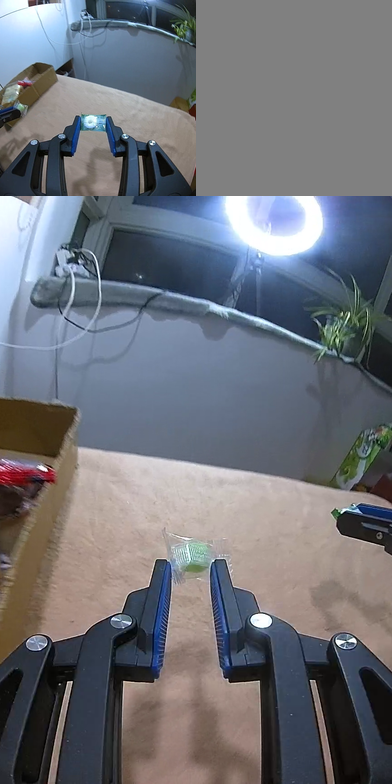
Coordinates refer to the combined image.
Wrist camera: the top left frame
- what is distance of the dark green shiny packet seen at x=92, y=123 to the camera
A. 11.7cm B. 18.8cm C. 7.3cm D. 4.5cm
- A
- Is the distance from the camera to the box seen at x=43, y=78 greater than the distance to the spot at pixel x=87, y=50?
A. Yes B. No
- B
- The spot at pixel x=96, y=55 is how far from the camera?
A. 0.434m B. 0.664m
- B
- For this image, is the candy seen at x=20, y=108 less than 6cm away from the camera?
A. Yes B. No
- B
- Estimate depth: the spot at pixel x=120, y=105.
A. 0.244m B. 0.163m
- A
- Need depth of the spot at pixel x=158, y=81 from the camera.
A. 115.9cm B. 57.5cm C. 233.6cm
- B
